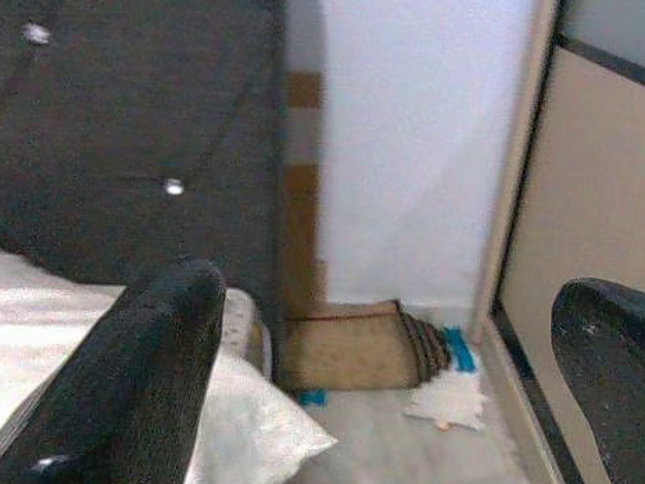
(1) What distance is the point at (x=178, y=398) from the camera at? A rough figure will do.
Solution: approximately 0.08 meters
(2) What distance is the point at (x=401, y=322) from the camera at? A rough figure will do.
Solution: approximately 1.21 meters
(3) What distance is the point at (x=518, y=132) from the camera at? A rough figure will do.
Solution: approximately 1.08 meters
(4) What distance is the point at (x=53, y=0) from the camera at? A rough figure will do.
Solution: approximately 0.64 meters
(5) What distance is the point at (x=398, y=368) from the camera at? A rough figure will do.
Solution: approximately 1.13 meters
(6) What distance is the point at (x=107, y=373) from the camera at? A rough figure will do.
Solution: approximately 0.07 meters
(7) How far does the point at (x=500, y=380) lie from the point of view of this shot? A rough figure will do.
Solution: approximately 1.11 meters
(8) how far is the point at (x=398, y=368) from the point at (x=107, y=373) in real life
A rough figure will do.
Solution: approximately 1.10 meters
